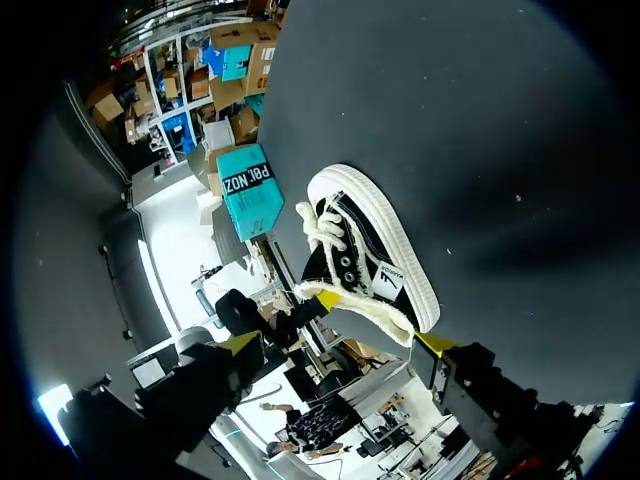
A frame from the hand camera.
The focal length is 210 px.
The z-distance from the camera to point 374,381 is 1.63 metres.
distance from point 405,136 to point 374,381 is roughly 1.94 metres
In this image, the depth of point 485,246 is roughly 0.15 metres.
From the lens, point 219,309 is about 0.23 metres away.
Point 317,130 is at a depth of 0.29 metres.
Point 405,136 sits 0.17 metres from the camera.
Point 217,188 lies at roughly 1.61 metres from the camera.
